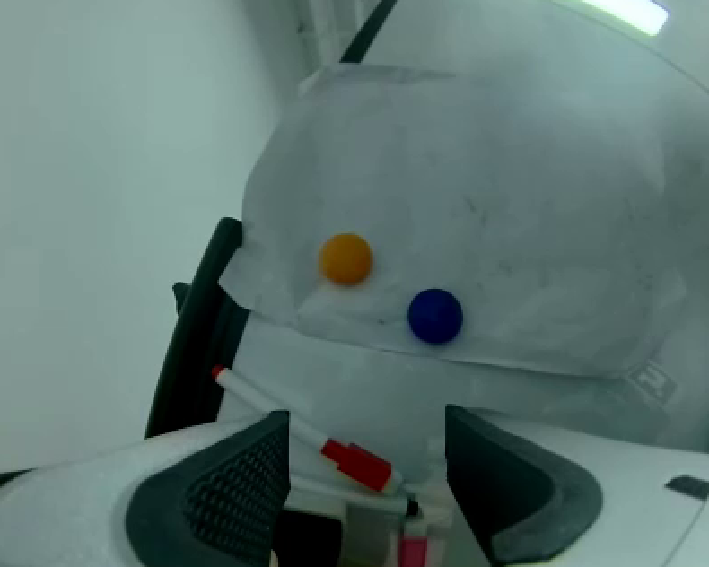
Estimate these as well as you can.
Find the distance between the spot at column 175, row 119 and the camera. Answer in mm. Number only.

1081

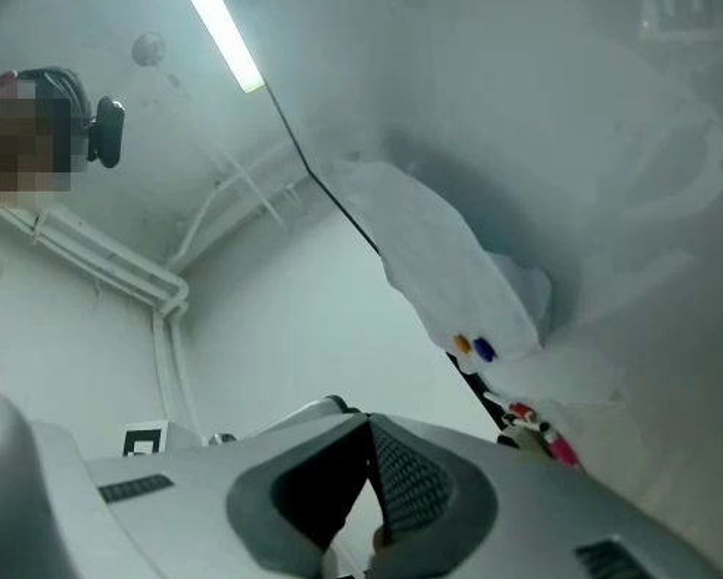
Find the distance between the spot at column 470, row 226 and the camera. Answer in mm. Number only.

134

